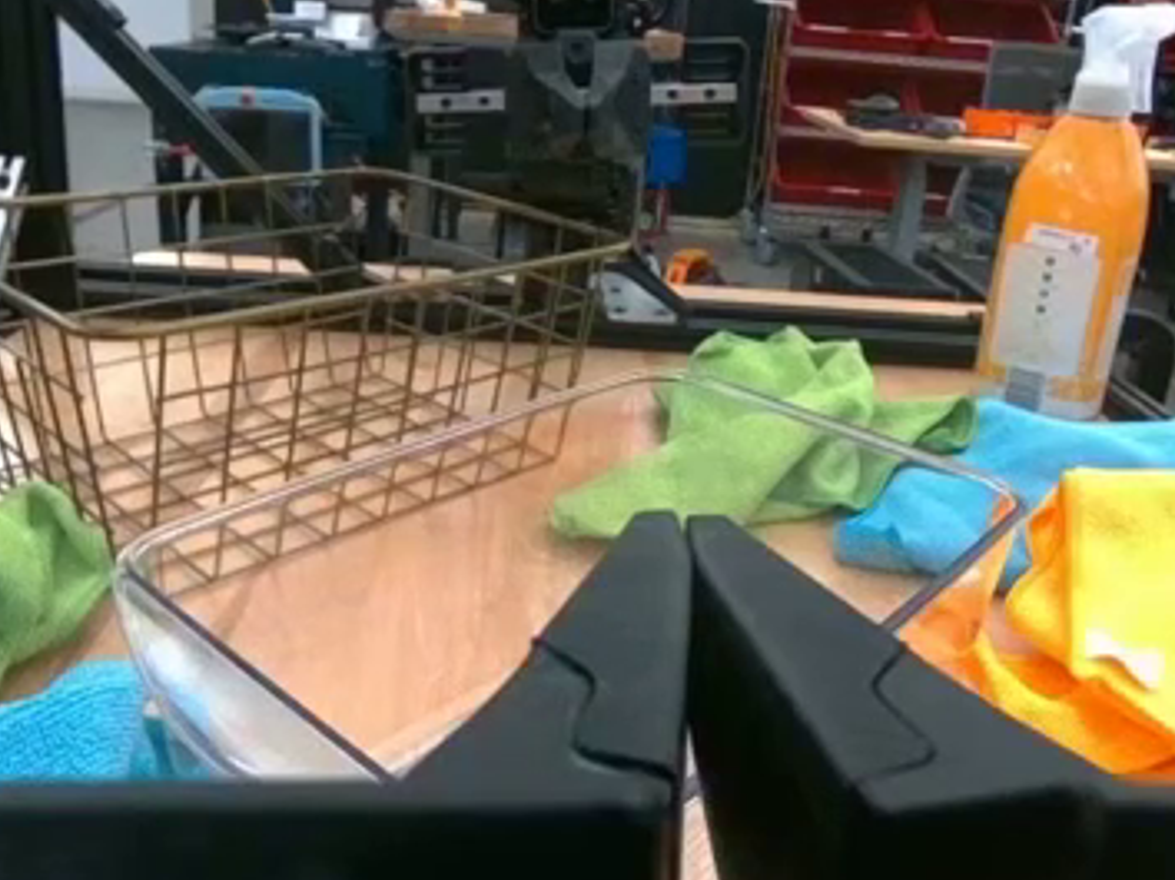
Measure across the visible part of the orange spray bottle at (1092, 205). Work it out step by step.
Actual size ≈ 7.5 cm
Opposite edges: (1012, 187), (1148, 218)
Size in pixels = √((1148 − 1012)² + (218 − 187)²) = 139 px
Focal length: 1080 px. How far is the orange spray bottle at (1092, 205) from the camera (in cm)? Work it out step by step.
Distance = focal length × actual size ÷ size in pixels = 1080 × 7.5 ÷ 139 = 58.3 cm
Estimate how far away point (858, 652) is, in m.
0.075
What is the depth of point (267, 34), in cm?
273.2
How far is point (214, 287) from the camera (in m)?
0.782
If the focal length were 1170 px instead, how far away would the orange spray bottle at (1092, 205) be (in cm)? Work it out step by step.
Distance = focal length × actual size ÷ size in pixels = 1170 × 7.5 ÷ 139 = 63.1 cm
